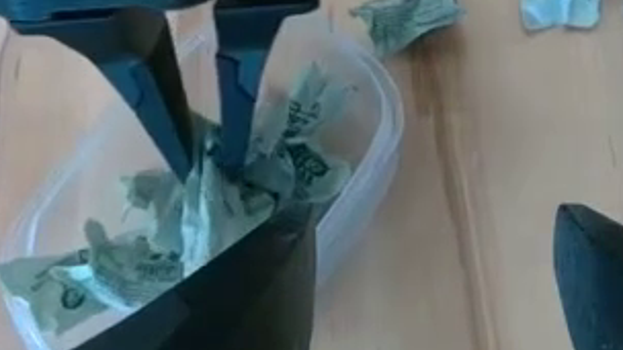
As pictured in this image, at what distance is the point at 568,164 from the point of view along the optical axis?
232mm

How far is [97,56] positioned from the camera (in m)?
0.194

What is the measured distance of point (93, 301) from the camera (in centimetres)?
23.3

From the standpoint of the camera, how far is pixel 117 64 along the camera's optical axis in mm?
197

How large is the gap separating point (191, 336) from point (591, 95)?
211 mm

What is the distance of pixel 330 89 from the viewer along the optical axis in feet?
0.830

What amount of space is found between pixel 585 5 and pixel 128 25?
0.167 metres

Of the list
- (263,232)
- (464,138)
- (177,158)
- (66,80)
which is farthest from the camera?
(66,80)

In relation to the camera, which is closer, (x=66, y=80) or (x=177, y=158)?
(x=177, y=158)

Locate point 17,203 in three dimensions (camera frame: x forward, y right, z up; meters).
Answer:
(0.311, -0.130, -0.012)

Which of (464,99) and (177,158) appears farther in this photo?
(464,99)

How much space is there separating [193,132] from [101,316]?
0.255ft

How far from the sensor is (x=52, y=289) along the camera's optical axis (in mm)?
235

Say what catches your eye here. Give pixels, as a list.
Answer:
- tub [361, 132]

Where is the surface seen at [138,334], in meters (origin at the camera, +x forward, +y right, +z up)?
(0.067, -0.016, -0.015)

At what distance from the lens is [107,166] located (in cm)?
29.9

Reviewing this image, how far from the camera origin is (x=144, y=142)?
0.295 m
